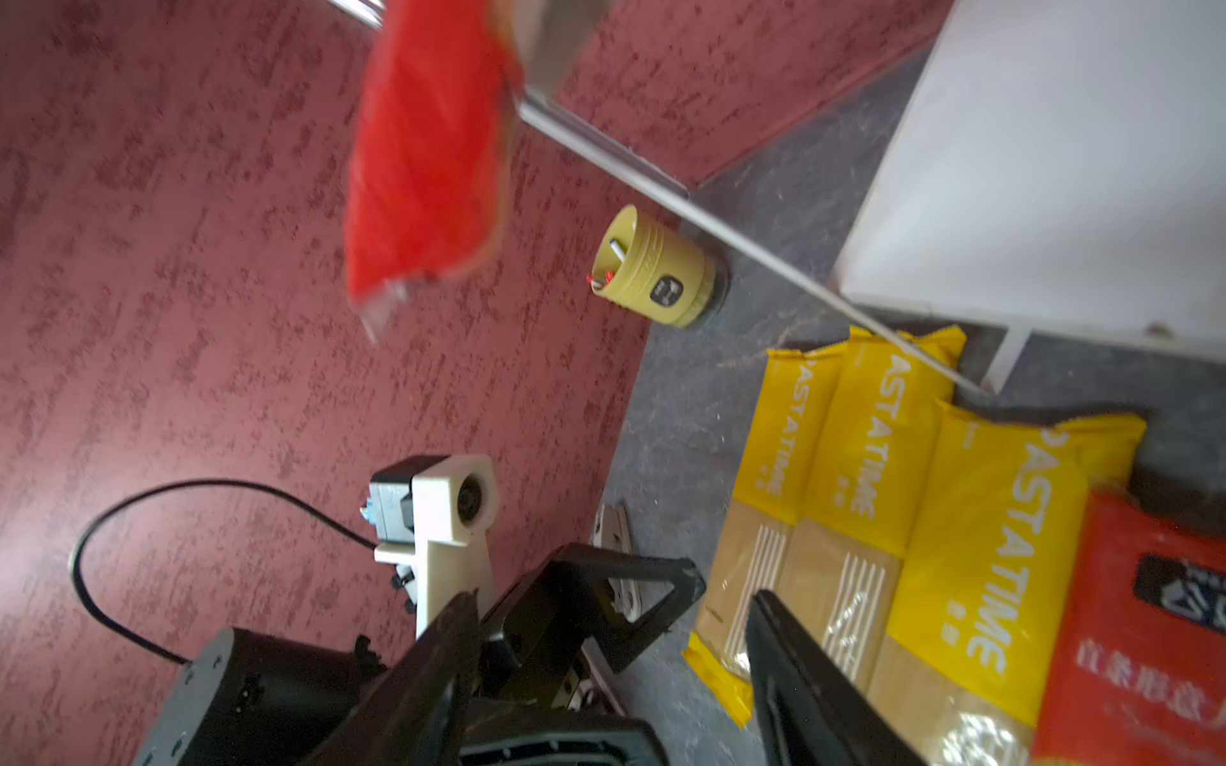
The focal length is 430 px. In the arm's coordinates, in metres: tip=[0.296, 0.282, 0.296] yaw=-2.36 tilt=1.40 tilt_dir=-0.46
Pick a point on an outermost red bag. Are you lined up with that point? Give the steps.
Outermost red bag: pixel (428, 173)
Going straight down, the gripper lands at: (1115, 711)
Error right in the picture: about 0.046 m, after correcting for the viewing angle (in raw pixels, the point is left of the landing spot)
Error up in the picture: about 0.047 m
Picture right, in the arm's axes = (cos(yaw), sin(yaw)) = (cos(-2.36), sin(-2.36)) = (-0.710, -0.704)
Picture up, in the arm's axes = (-sin(yaw), cos(yaw)) = (0.704, -0.710)
Move = error right * picture right + error up * picture up = 0.046 * (-0.710, -0.704) + 0.047 * (0.704, -0.710) = (0.000, -0.066) m
Target = tip + move = (0.296, 0.282) + (0.000, -0.066) = (0.296, 0.216) m
Distance to move = sqrt(0.000^2 + (-0.066)^2) = 0.066 m
Lined up (within 0.02 m)? 0.066 >= 0.02, so no
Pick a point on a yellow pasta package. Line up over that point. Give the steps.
Yellow pasta package: pixel (802, 373)
Going straight down, the gripper lands at: (1115, 711)
Error right in the picture: about -0.078 m
Error up in the picture: about 0.244 m
Picture right, in the arm's axes = (cos(yaw), sin(yaw)) = (cos(-2.36), sin(-2.36)) = (-0.710, -0.704)
Picture up, in the arm's axes = (-sin(yaw), cos(yaw)) = (0.704, -0.710)
Move = error right * picture right + error up * picture up = -0.078 * (-0.710, -0.704) + 0.244 * (0.704, -0.710) = (0.227, -0.118) m
Target = tip + move = (0.296, 0.282) + (0.227, -0.118) = (0.523, 0.164) m
Distance to move = sqrt(0.227^2 + (-0.118)^2) = 0.256 m
Lined up before the move (within 0.02 m)? 0.256 >= 0.02, so no
